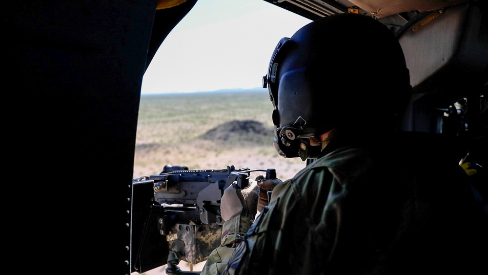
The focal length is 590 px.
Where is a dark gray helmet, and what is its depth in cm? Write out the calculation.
Location: (335, 79)
Edge pixels: (273, 115), (397, 43)
Span in pixels = √((397 − 273)² + (115 − 43)²) = 143 px
Physical span ≈ 28.3 cm
Depth = focal length × physical span / span in pixels = 590 × 28.3 / 143 = 116.8 cm
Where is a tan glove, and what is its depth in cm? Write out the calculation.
Location: (239, 201)
Edge pixels: (220, 214), (258, 188)
Span in pixels = √((258 − 220)² + (214 − 188)²) = 46 px
Physical span ≈ 10.5 cm
Depth = focal length × physical span / span in pixels = 590 × 10.5 / 46 = 134.7 cm
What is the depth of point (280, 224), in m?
1.009
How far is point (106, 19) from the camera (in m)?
0.932
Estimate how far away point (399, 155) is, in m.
1.040
